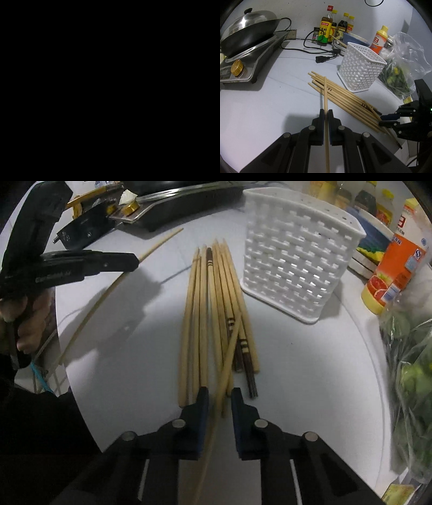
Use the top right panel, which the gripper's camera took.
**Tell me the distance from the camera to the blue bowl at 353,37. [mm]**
About 303 mm.

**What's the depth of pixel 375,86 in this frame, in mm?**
Roughly 283 mm from the viewpoint.

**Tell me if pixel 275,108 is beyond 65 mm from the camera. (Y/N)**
Y

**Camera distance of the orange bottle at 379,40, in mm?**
Maybe 226 mm.

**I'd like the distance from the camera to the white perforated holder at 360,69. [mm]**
Maybe 174 mm.

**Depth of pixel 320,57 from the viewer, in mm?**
The depth is 288 mm.

